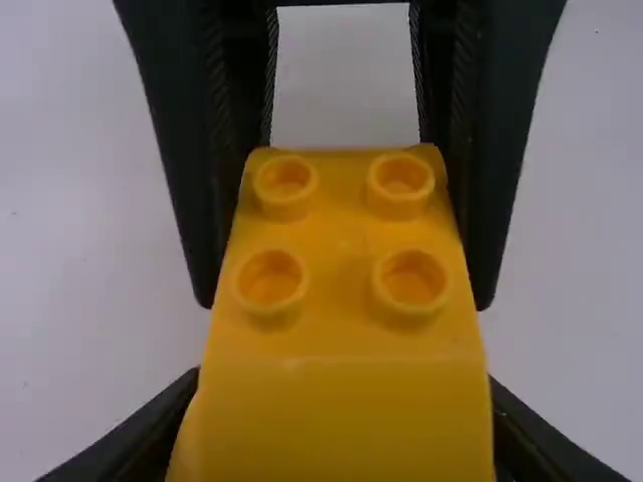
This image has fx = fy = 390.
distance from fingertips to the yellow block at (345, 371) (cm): 5.2
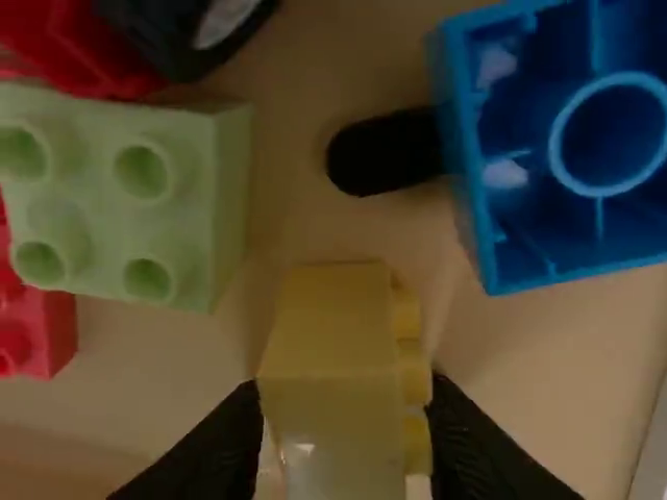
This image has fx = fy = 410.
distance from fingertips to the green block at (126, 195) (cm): 6.5
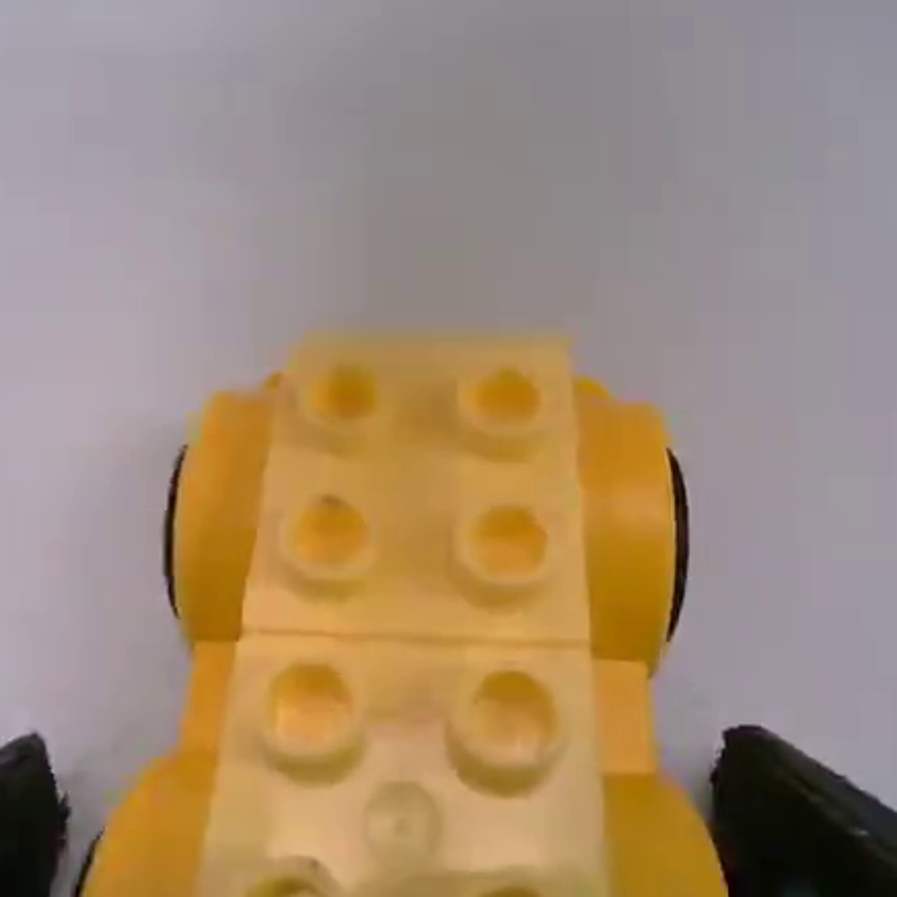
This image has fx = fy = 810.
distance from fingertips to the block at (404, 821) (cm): 3.2
